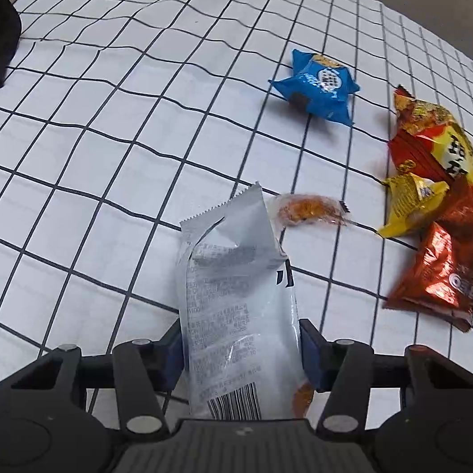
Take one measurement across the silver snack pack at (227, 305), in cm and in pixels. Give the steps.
True size ≈ 4.7 cm
Edges: (179, 311), (295, 298)
Apparent size = sqrt((295 - 179)^2 + (311 - 298)^2) = 117 px
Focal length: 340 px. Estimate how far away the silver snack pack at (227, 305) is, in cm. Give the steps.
Distance from the camera = focal length * true size / apparent size = 340 * 4.7 / 117 = 13.7 cm
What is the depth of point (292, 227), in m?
0.22
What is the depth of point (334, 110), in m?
0.23
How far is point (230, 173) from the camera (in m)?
0.22
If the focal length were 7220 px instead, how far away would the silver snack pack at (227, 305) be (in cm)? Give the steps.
Distance from the camera = focal length * true size / apparent size = 7220 * 4.7 / 117 = 290.0 cm
